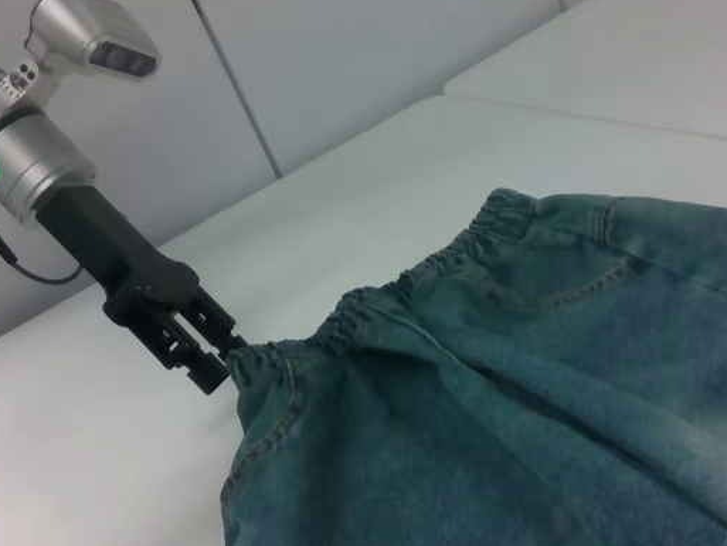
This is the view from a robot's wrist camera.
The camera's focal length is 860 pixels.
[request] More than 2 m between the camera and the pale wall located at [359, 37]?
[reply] no
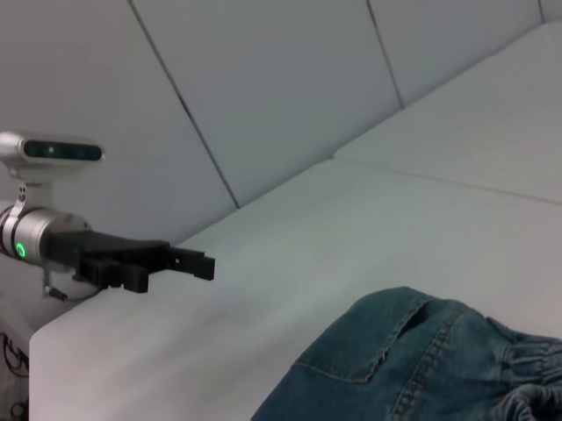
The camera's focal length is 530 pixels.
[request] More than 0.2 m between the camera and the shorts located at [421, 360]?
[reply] yes
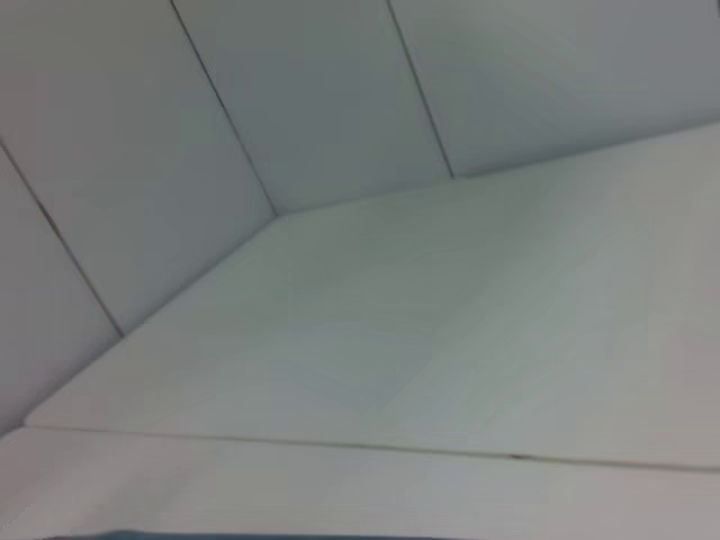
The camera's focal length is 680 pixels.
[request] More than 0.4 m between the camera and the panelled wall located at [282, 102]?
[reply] yes
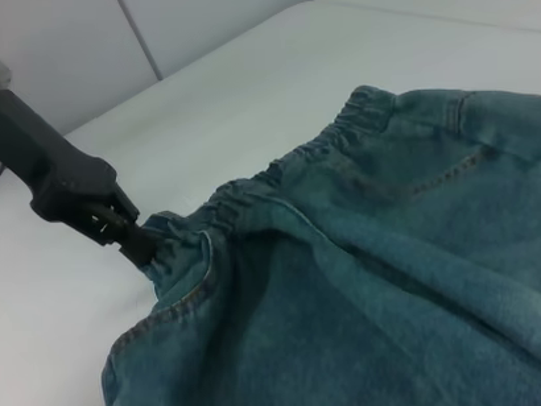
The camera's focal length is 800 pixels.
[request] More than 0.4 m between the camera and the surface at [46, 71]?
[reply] yes
